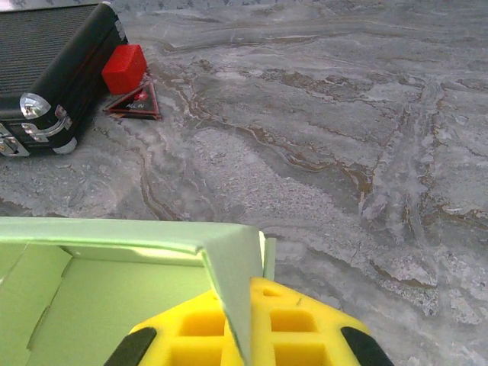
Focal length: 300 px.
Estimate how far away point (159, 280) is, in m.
0.213
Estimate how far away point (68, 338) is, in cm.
19.5
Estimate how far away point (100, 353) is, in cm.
18.9
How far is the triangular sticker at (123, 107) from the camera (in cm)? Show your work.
Actual size ≈ 5.5 cm
Opposite edges: (106, 111), (156, 100)
Apparent size = √((156 - 106)² + (111 - 100)²) = 51 px
Distance from the camera = focal length × actual size / apparent size = 300 × 5.5 / 51 = 32.4 cm
